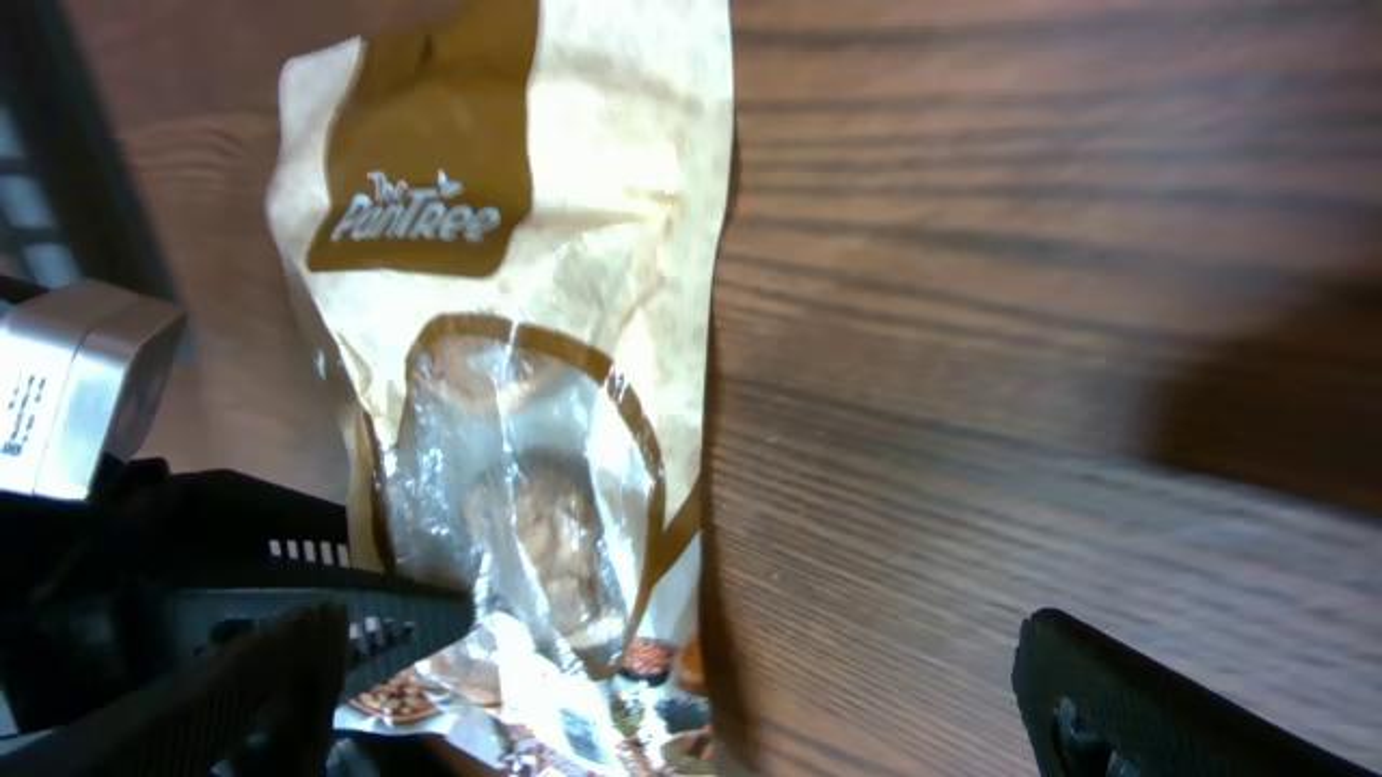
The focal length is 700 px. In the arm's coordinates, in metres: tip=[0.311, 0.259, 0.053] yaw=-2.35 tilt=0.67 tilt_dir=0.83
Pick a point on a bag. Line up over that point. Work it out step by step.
Bag: pixel (502, 184)
Going straight down, the gripper lands at: (882, 454)
Gap right in the image ≈ -0.090 m
Gap up in the image ≈ 0.044 m
Image right, in the arm's axes = (cos(yaw), sin(yaw)) = (cos(-2.35), sin(-2.35)) = (-0.703, -0.711)
Image up, in the arm's axes = (-sin(yaw), cos(yaw)) = (0.711, -0.703)
Move = gap right · image right + gap up · image up = -0.090 · (-0.703, -0.711) + 0.044 · (0.711, -0.703) = (0.095, 0.033) m
Goal = tip + move = (0.311, 0.259) + (0.095, 0.033) = (0.406, 0.292) m
Distance to move = √(0.095² + 0.033²) = 0.101 m
Lined up before the move (within 0.02 m)? 0.101 ≥ 0.02, so no
